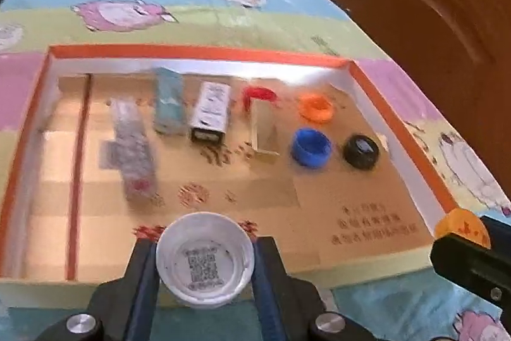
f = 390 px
In the camera's image, would moving the white cap seen at [205, 253] straight to the right head it toward the black cap seen at [360, 147]?
Answer:
yes
Which direction, as seen by the camera, would carry the white cap seen at [205, 253] toward the black cap seen at [360, 147] rather than away from it: right or left?
Answer:
right
Pulled directly away from the camera, would the black cap seen at [360, 147] lead the way ahead of the white cap seen at [205, 253]?
Answer:
yes
